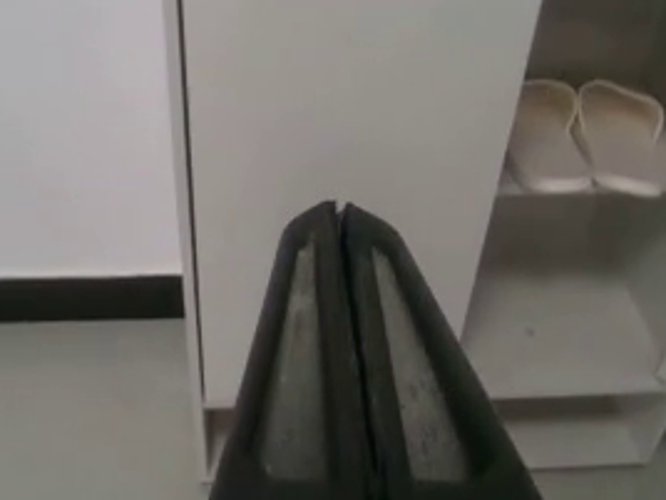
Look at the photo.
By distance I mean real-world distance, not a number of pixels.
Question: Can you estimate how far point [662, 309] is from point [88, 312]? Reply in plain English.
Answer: A string stretched from point [88, 312] to point [662, 309] would measure 71.3 centimeters.

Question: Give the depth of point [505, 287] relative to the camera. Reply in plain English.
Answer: Point [505, 287] appears at a camera distance of 99.8 centimeters.

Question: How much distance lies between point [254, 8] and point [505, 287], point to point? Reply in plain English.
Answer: Measured point to point, point [254, 8] and point [505, 287] are 55.7 centimeters apart.

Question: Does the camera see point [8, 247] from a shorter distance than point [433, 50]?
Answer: no

